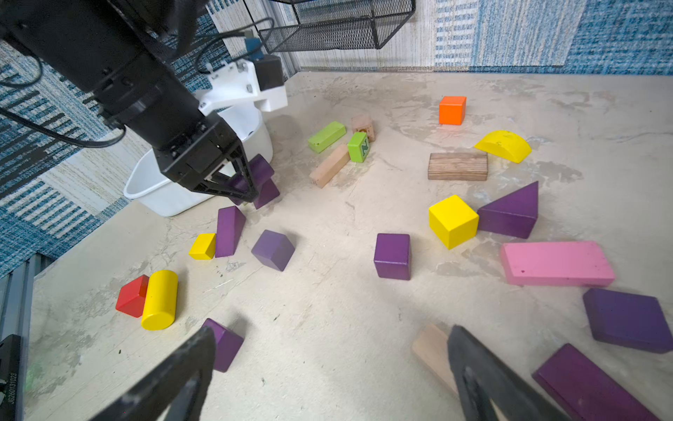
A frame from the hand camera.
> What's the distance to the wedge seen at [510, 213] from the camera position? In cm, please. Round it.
20 cm
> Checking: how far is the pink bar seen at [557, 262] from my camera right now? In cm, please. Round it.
18 cm
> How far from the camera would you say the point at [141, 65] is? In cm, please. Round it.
18 cm
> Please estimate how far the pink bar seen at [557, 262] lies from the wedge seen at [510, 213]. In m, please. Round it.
0.05 m
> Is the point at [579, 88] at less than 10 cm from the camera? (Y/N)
N
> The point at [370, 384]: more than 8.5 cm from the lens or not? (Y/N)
Y
